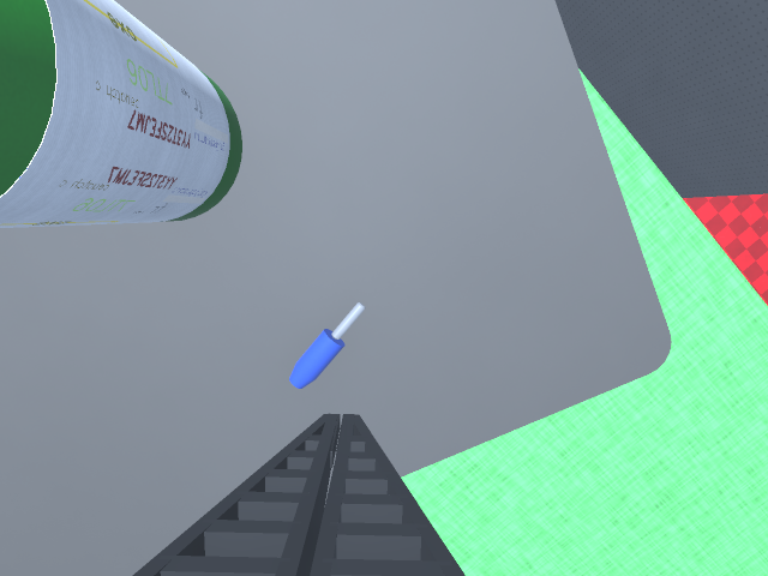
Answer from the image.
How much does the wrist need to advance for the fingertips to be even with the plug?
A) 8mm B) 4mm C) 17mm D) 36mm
D)
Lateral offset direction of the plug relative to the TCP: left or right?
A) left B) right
A)
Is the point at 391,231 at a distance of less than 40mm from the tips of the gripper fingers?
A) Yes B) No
B)
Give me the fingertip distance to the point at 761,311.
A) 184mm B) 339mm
A)
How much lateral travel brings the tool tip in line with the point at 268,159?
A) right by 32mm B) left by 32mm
B)
